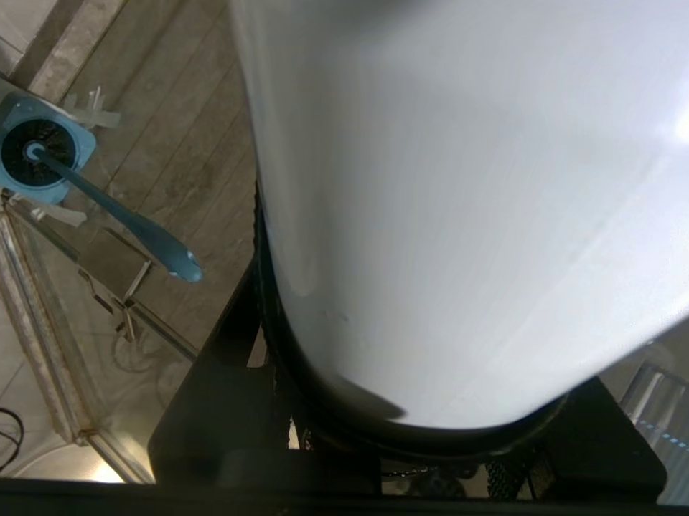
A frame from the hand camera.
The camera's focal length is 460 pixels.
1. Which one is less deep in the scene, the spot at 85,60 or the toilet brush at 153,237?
the toilet brush at 153,237
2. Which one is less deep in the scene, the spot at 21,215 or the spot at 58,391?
the spot at 21,215
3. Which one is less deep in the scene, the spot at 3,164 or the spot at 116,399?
the spot at 3,164
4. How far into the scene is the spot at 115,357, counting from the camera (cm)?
94.9 cm
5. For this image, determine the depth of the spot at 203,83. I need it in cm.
84.8 cm
